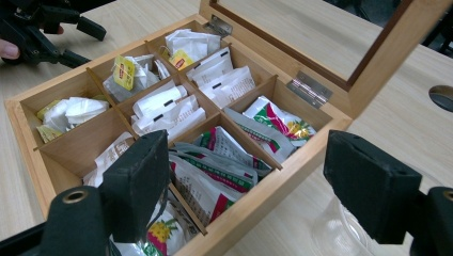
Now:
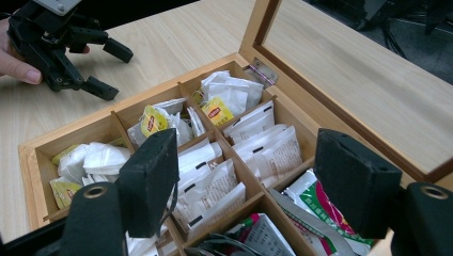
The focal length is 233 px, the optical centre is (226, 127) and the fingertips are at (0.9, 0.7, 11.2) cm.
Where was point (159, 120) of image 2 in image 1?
[128, 65]
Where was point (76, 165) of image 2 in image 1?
[59, 117]
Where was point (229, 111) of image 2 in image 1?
[192, 61]
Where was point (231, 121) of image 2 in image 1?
[192, 65]
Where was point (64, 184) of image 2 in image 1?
[49, 129]
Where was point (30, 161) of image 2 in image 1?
[16, 111]
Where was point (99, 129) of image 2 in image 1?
[77, 85]
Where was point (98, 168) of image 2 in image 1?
[79, 115]
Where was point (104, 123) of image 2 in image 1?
[81, 79]
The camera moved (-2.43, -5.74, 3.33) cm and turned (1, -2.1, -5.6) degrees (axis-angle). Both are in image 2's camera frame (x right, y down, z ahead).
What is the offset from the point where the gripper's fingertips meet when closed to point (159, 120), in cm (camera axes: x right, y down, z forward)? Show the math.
Match in image 1: (128, 65)
Lens distortion: small
Without the rotation = (128, 65) rotated by (-1, 2.1, 5.6) degrees = (144, 62)
Shift in y = 62 − 120 = -58 px
Pixels from centre = 62 − 127 = -65 px
Depth = (focal length × move down − pixels from centre × move ahead) / shift = (233 × (-5.74) − (-65) × 3.33) / (-58) = (-1337.42 − (-216.45)) / (-58) = -1120.97 / (-58) = 19.3 cm
Right of the camera = (x − centre x) × depth / focal length = (159 − 226) × 19.3 / 233 = -5.5 cm
Down from the camera = (y − centre y) × depth / focal length = (120 − 127) × 19.3 / 233 = -0.6 cm
From the fingertips = (right, down, depth) − fingertips = (-5.5, -0.6, 19.3) − (0.9, 0.7, 11.2) = (-6.4, -1.3, 8.1) cm
Would closing now pinch that exact spot? no
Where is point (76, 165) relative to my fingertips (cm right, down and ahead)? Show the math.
Match in image 1: (59, 117)
Lens distortion: small
Without the rotation = (59, 117) rotated by (-1, 2.1, 5.6) degrees = (73, 106)
Shift in y = 106 − 165 = -59 px
Pixels from centre = 106 − 127 = -21 px
Depth = (focal length × move down − pixels from centre × move ahead) / shift = (233 × (-5.74) − (-21) × 3.33) / (-59) = (-1337.42 − (-69.93)) / (-59) = -1267.49 / (-59) = 21.5 cm
Right of the camera ≈ -14.0 cm
Down from the camera ≈ 3.6 cm
From the fingertips = (right, down, depth) − fingertips = (-14.0, 3.6, 21.5) − (0.9, 0.7, 11.2) = (-14.9, 2.9, 10.3) cm
Would closing now pinch that exact spot? no
